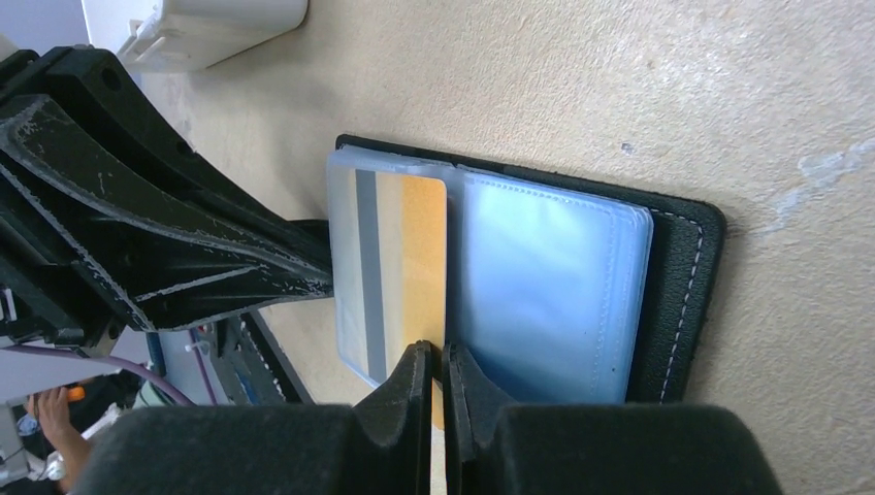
**What left-right shift would put the TCP in line with the black card holder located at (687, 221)?**
Right by 51 millimeters.

